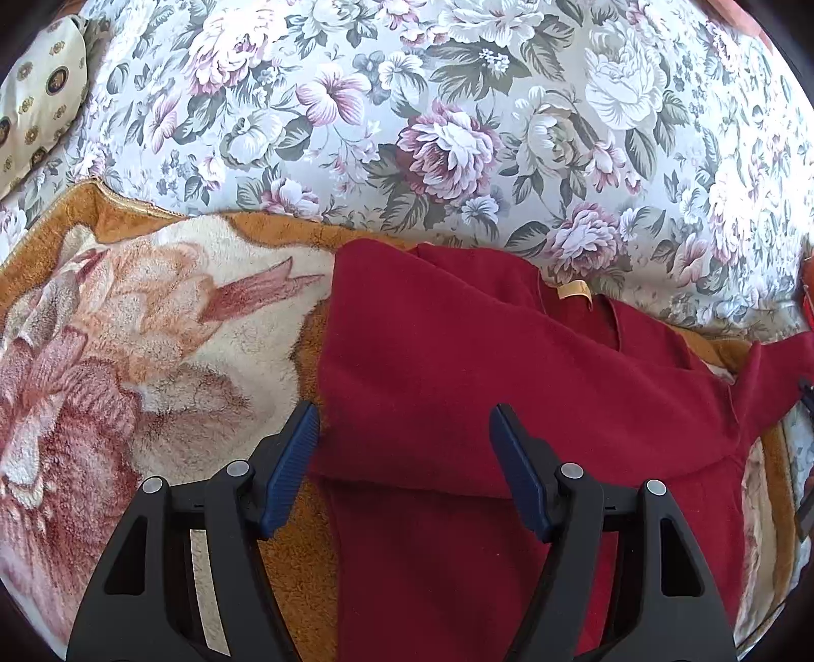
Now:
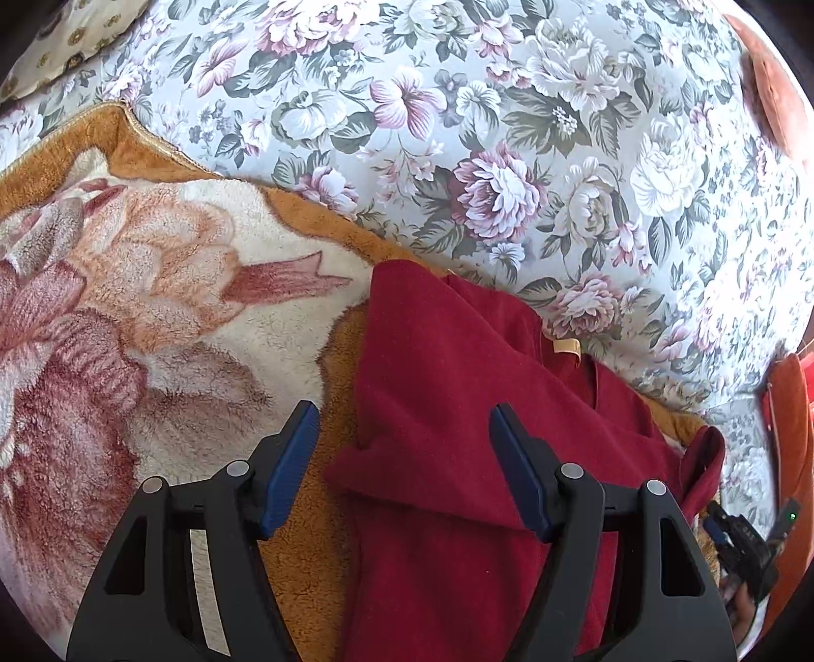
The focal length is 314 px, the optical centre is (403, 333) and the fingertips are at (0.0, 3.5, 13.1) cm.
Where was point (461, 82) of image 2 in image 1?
[379, 59]
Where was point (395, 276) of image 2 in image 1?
[355, 260]
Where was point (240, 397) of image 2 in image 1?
[220, 405]
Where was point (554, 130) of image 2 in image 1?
[486, 72]
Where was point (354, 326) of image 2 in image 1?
[325, 317]
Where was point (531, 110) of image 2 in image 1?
[457, 61]
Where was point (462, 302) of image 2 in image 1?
[437, 270]
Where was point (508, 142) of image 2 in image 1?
[442, 99]
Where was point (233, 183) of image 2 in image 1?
[200, 219]
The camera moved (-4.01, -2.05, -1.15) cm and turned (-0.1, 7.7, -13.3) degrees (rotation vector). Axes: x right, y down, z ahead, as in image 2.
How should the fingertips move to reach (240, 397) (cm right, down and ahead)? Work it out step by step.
Match in image 1: (220, 405)
Lens distortion: too large to triangulate
Estimated depth ≈ 14.3 cm
Right of the camera ≈ -8.3 cm
Down from the camera ≈ 3.3 cm
Offset = (right, down, depth) - fingertips = (-8.3, 3.3, 14.3) - (0.0, 3.5, 13.1) = (-8.3, -0.2, 1.2) cm
Is that point where the fingertips would close? no
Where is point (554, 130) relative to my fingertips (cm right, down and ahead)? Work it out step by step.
Match in image 1: (486, 72)
Lens distortion: large, but it has little effect on this depth
Without the rotation = (486, 72) rotated by (0.1, -7.7, 13.3) degrees = (498, 101)
Parallax in x = 498 - 554 = -56 px
Pixels from centre = 498 - 403 = 95 px
Depth = (focal length × move right - pixels from centre × move ahead) / parallax = (314 × (-4.01) - 95 × (-1.15)) / (-56) = (-1259.14 - (-109.25)) / (-56) = -1149.89 / (-56) = 20.5 cm
Right of the camera ≈ 13.0 cm
Down from the camera ≈ -17.5 cm
Offset = (right, down, depth) - fingertips = (13.0, -17.5, 20.5) - (0.0, 3.5, 13.1) = (13.0, -21.0, 7.4) cm
Is that point where the fingertips would close? no
